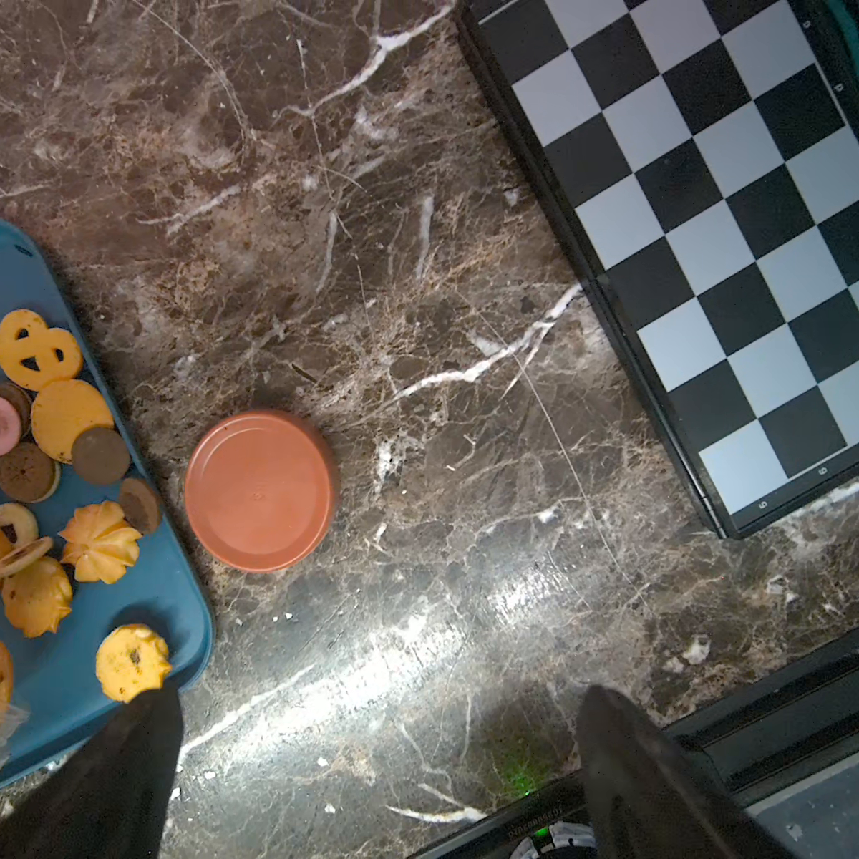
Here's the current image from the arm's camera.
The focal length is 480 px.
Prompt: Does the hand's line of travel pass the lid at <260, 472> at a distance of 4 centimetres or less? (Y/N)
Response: N

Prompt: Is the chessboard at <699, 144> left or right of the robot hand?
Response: Right

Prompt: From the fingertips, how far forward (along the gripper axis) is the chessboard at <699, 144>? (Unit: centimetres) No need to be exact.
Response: 21 centimetres

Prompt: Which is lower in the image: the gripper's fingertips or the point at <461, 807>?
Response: The point at <461, 807>

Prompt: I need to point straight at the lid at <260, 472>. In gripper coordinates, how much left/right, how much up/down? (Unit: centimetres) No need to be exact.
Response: Left by 6 centimetres and down by 4 centimetres

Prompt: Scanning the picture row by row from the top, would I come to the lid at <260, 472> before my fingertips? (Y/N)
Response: Y

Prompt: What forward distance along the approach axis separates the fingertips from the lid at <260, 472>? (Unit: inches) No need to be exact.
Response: 6 inches

